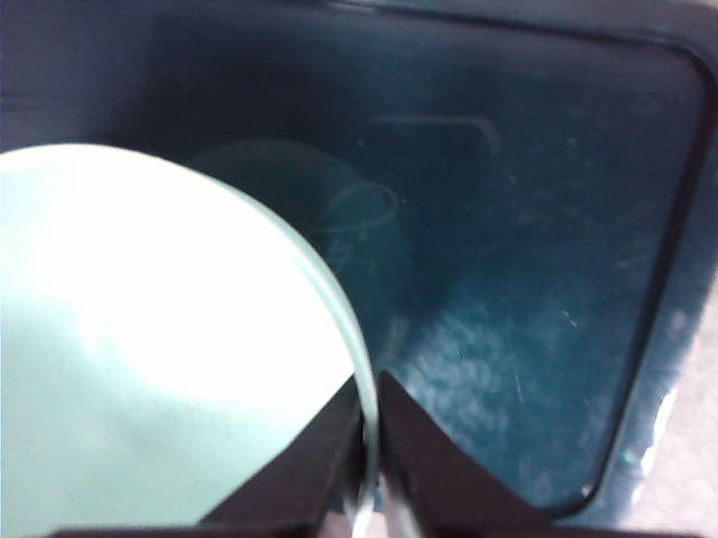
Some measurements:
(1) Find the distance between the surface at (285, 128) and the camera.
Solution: ~143 mm
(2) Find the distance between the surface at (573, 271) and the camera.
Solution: ~143 mm
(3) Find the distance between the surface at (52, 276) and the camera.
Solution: ~137 mm
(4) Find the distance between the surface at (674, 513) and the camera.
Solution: ~160 mm
